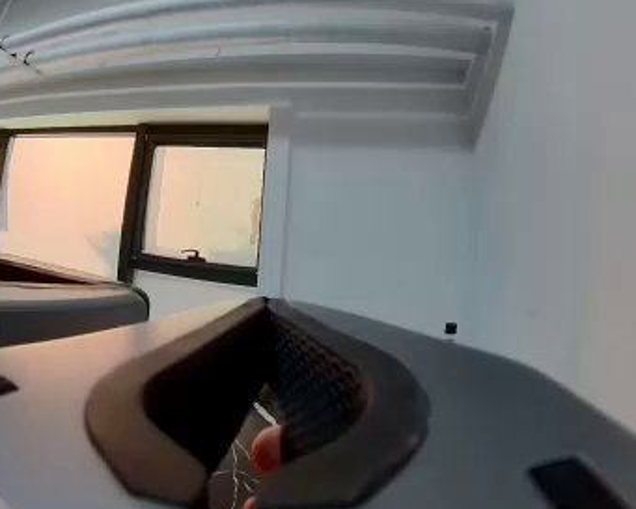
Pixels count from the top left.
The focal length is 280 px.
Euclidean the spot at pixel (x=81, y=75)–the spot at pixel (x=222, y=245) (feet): 4.9
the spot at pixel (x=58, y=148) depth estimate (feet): 5.3
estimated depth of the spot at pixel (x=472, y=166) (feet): 4.4
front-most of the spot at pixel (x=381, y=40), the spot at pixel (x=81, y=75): spot at pixel (x=381, y=40)
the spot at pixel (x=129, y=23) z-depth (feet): 2.5
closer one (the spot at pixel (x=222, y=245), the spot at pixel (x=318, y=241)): spot at pixel (x=318, y=241)
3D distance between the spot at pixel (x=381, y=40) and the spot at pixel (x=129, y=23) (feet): 3.8
